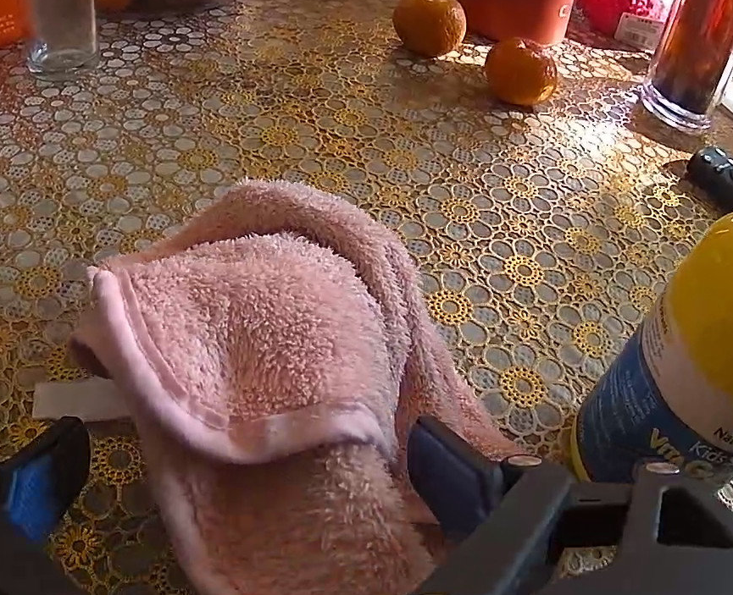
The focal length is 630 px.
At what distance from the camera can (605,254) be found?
0.312 m

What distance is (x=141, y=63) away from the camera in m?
0.363

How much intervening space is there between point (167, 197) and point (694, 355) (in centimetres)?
23.0

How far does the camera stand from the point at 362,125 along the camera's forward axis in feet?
1.149

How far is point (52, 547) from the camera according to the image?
0.542 feet

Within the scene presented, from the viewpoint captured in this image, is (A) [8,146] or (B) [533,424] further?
(A) [8,146]

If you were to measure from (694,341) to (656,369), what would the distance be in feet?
0.057

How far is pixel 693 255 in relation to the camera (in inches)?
6.48

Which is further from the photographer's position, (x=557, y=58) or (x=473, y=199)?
(x=557, y=58)

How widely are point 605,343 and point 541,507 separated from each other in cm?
19.9

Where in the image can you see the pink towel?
(266, 355)

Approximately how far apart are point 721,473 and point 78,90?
1.206 feet

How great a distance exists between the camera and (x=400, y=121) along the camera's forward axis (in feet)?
1.182

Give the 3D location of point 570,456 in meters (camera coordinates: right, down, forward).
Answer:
(0.075, 0.057, 0.217)

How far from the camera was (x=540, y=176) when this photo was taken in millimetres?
348

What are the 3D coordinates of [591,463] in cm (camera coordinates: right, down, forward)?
(7.7, 5.5, 19.9)

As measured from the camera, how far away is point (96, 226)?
0.854 feet

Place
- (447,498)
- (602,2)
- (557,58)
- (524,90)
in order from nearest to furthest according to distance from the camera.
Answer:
(447,498), (524,90), (557,58), (602,2)
